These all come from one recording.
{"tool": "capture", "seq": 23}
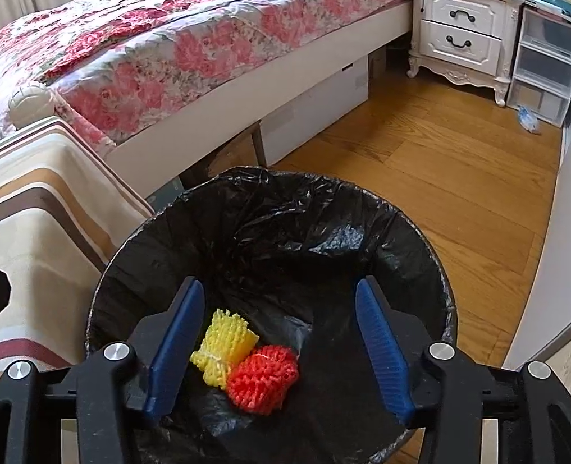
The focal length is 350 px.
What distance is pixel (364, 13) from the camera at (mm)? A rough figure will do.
1110mm

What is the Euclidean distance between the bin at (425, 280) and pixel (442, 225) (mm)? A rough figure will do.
816mm

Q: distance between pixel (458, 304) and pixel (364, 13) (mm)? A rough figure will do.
1078mm

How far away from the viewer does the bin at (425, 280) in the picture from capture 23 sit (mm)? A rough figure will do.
240mm

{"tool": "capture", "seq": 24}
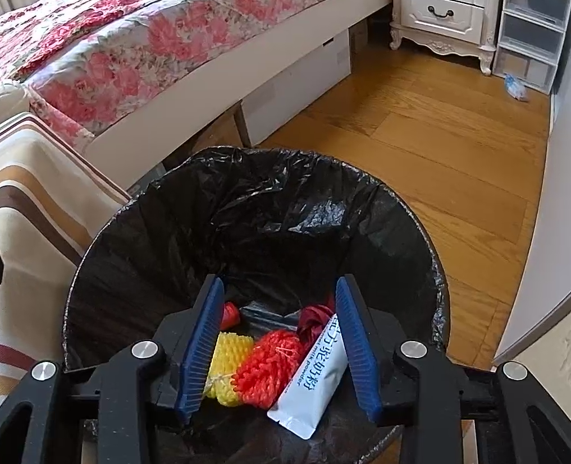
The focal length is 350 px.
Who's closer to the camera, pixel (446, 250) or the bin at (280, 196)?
The bin at (280, 196)

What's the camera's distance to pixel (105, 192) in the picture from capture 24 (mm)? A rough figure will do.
400mm

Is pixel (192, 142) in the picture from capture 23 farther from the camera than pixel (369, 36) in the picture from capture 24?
No

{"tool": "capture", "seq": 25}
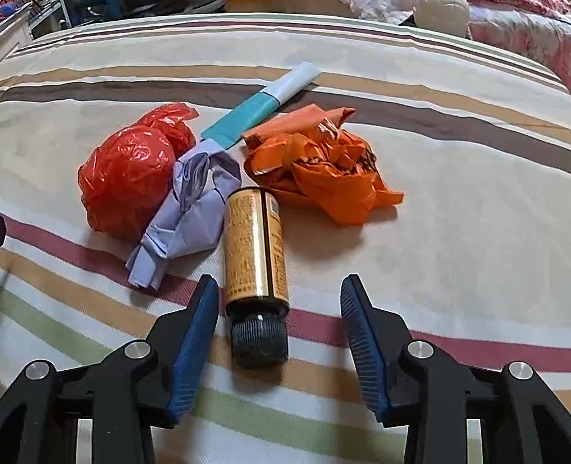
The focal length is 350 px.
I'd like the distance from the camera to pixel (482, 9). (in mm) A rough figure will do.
450mm

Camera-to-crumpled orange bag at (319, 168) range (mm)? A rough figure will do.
137mm

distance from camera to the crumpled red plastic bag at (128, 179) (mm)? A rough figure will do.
131mm

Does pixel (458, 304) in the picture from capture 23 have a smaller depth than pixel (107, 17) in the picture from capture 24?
No

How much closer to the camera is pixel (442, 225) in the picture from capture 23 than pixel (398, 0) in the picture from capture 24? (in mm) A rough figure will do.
346mm

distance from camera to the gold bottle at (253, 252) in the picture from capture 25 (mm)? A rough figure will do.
126mm

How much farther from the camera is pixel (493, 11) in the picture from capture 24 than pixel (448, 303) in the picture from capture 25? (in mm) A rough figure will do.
945mm

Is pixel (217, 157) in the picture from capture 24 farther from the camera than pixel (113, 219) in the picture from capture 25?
Yes

